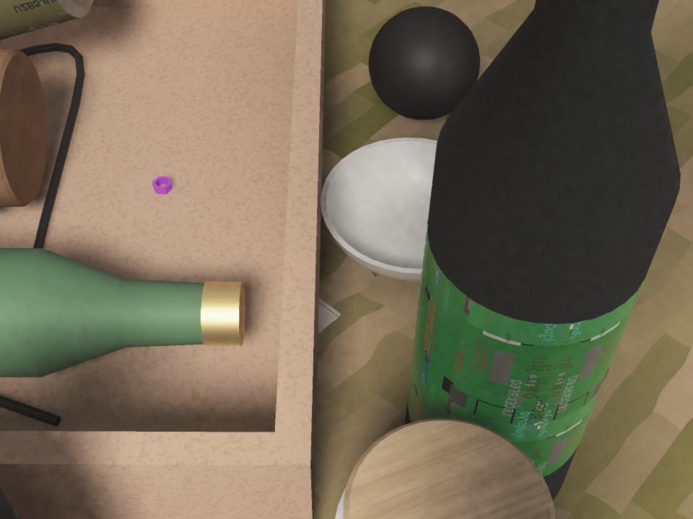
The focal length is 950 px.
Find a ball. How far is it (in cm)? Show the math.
Location: (424, 63)
Endpoints: (387, 106), (457, 17)
Size in the image = sqrt((457 - 387)^2 + (106 - 17)^2) = 113 px
True size ≈ 6.5 cm
Depth = focal length * true size / size in the image = 950 * 6.5 / 113 = 54.6 cm
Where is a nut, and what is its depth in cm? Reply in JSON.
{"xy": [160, 182], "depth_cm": 54.3}
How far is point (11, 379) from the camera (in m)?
0.459
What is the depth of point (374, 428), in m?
0.448
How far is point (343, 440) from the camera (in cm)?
44.4
